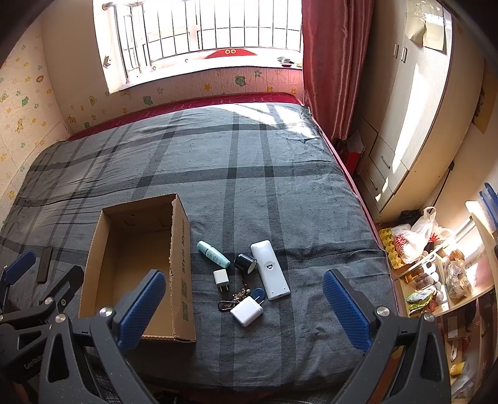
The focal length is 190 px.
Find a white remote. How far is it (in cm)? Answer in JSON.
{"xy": [270, 271], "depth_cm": 38.8}
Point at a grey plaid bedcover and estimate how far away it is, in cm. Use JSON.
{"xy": [253, 173], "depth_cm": 59.1}
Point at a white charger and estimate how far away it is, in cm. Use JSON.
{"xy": [248, 310], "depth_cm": 33.1}
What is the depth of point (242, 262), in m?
0.39
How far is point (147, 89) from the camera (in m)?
1.04
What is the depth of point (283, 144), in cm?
68.6
